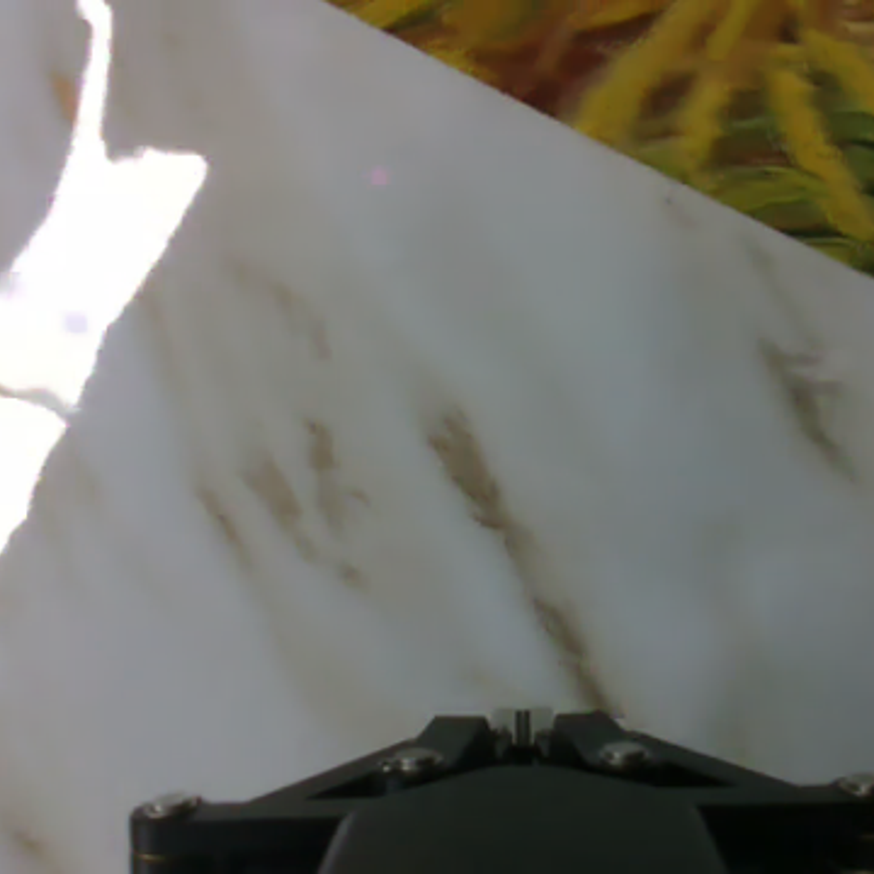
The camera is 307 millimetres above the work surface.
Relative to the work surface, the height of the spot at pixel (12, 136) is 0 millimetres.
